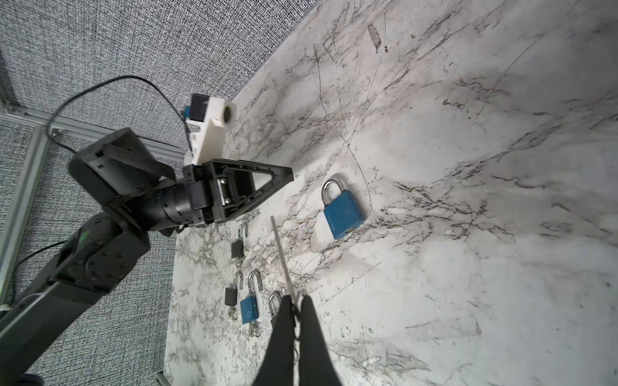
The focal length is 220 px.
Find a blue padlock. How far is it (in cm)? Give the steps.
Pixel: (342, 212)
Endpoints: (324, 214), (353, 199)
Apparent span = sqrt((353 - 324)^2 + (214 - 199)^2) = 33 px
Actual span ≈ 4.2 cm
Distance = focal length * actual span / apparent span = 220 * 4.2 / 33 = 28.0 cm
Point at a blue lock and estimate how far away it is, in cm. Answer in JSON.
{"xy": [249, 314], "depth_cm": 36.0}
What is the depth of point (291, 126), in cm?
37.8
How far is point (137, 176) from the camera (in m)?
0.239
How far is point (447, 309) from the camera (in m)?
0.181
